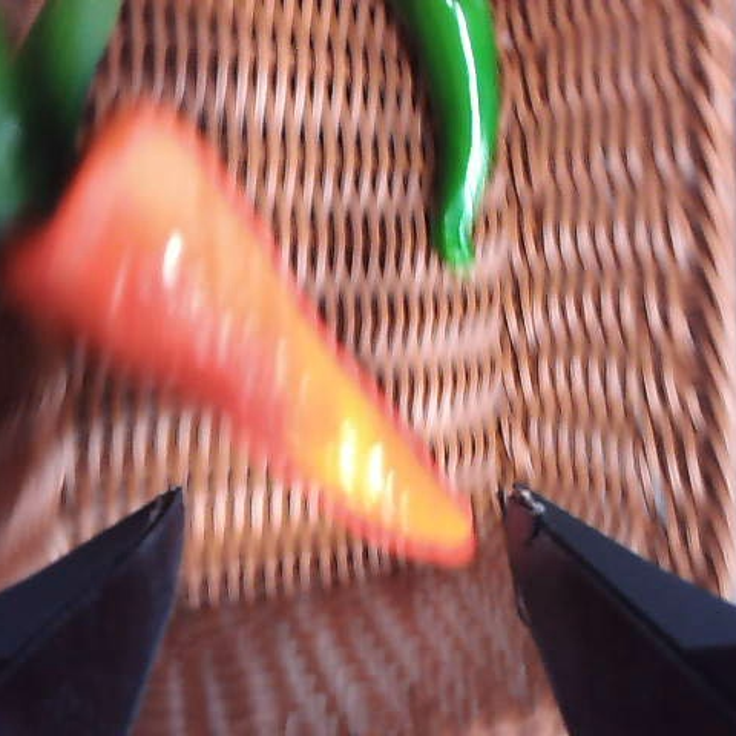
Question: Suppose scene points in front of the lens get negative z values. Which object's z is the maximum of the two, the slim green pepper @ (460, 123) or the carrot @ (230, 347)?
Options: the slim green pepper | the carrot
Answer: the carrot

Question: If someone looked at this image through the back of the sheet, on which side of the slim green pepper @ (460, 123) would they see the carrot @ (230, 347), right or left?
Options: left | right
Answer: right

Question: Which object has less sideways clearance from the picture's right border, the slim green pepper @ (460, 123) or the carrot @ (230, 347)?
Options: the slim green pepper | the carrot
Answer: the slim green pepper

